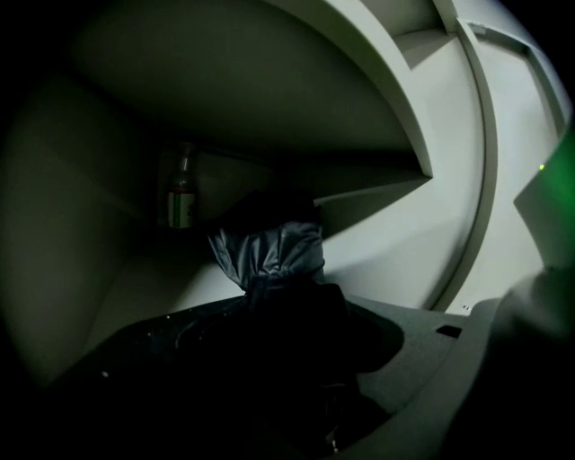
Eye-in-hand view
Give a pixel on a bottle, and its distance along the optical axis in centimetres. Don't guess: give "missing" if it isn't shown.
Answer:
column 181, row 190, 23.6 cm
Can you tell how far the surface at column 206, row 207 is from the camera?
Answer:
31.8 cm
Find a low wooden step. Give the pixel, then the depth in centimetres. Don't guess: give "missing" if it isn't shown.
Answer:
missing
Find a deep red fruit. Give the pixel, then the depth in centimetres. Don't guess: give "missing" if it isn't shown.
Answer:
missing
